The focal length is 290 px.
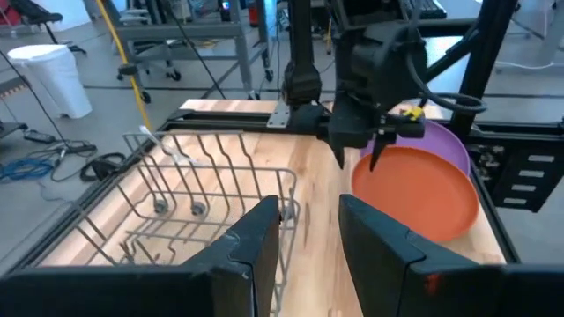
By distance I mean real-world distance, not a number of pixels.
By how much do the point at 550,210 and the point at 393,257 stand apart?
1991 mm

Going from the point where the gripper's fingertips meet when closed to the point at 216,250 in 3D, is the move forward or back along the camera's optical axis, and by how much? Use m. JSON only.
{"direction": "back", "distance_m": 0.046}

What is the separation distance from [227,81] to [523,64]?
3.147 m

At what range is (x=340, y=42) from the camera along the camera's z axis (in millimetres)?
340

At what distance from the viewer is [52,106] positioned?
2.636 metres

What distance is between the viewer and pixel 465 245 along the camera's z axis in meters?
0.443

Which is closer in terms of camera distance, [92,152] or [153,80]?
[92,152]

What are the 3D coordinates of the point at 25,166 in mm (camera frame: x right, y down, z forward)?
(-1906, 40, 2084)

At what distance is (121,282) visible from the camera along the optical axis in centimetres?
3.5

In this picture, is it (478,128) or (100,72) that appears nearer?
(478,128)

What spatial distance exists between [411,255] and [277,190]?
1.663 feet

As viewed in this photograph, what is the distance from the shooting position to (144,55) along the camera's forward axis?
274.9 centimetres

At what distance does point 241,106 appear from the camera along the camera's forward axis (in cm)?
87.0

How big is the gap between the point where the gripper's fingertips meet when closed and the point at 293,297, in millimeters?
332

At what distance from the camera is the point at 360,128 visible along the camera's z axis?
342mm

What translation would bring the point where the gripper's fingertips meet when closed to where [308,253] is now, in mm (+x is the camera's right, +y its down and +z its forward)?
(29, 126, 340)

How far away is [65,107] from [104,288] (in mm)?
3258

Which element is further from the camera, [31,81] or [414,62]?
[31,81]

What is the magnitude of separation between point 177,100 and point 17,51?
51.73 inches

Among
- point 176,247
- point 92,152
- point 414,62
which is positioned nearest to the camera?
point 414,62

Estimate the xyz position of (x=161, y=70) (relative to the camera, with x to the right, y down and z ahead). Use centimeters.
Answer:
(-142.3, -105.2, 329.8)

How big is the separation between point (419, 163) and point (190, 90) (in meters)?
2.830

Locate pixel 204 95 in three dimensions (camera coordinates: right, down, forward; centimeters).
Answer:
(-80.0, -65.8, 284.5)

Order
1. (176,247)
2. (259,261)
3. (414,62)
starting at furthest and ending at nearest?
(176,247), (414,62), (259,261)

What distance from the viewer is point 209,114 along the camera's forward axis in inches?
31.62

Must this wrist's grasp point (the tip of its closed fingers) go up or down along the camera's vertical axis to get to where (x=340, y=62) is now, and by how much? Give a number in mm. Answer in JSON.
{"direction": "up", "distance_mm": 143}

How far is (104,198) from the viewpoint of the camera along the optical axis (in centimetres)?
58.3
